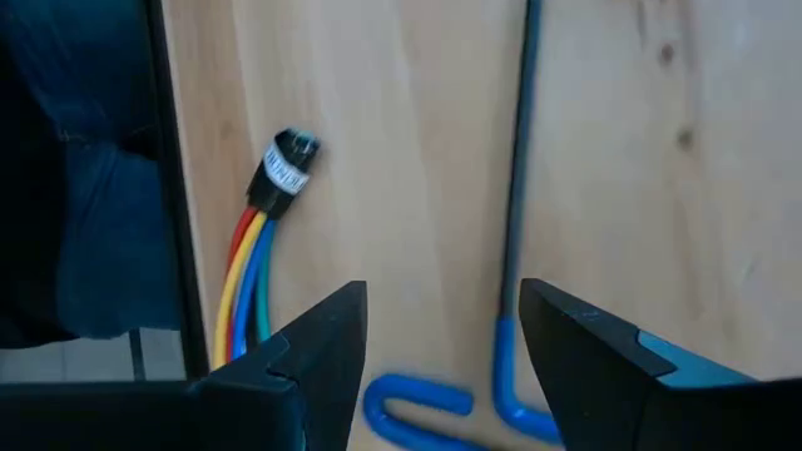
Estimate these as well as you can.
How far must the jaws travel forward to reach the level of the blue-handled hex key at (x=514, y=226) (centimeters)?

3.8

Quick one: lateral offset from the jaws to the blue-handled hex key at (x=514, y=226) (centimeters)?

right 2.6

